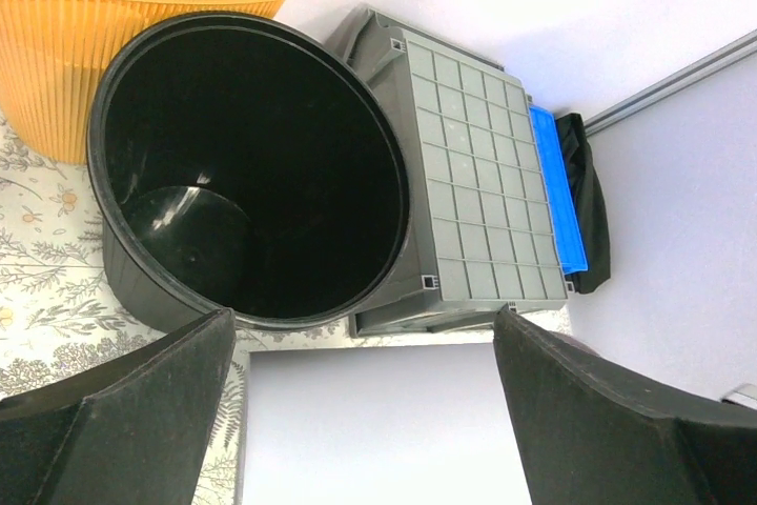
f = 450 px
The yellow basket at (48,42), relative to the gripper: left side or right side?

Left.

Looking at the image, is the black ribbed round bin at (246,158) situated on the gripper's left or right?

Left.

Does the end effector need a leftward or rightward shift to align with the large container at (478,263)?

Right.

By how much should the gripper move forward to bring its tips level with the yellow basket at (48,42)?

22.7 cm.

